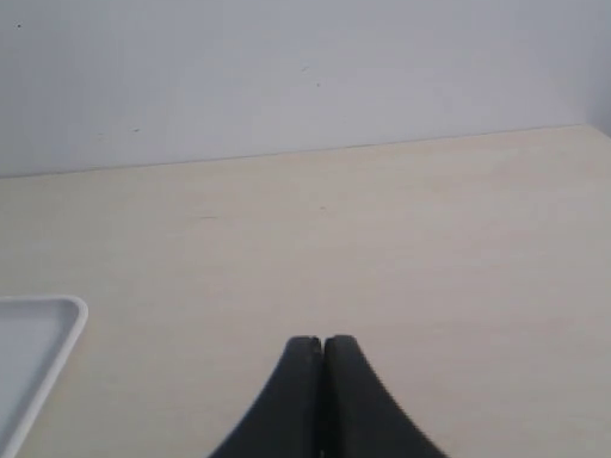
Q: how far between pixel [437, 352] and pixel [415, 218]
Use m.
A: About 0.18 m.
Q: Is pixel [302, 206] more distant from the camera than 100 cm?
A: No.
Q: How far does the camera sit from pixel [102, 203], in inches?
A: About 24 in.
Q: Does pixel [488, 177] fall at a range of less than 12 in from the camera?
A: No.
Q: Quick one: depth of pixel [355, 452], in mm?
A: About 77 mm.
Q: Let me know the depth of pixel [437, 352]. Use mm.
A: About 393 mm.
